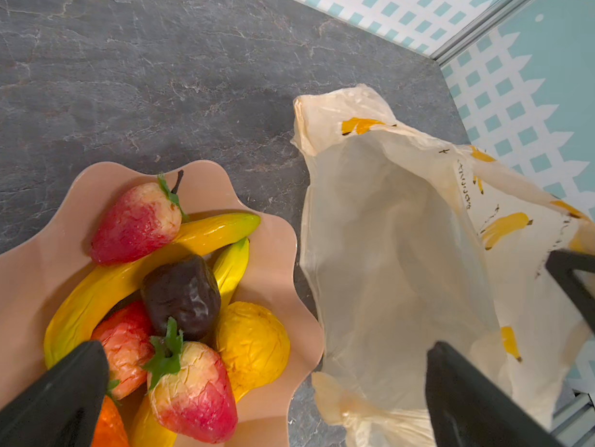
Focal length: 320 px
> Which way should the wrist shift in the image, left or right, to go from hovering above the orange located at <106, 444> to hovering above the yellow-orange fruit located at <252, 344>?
right
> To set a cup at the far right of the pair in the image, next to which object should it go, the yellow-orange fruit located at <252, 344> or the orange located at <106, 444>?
the yellow-orange fruit
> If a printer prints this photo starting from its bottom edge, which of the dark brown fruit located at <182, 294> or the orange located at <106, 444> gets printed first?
the orange
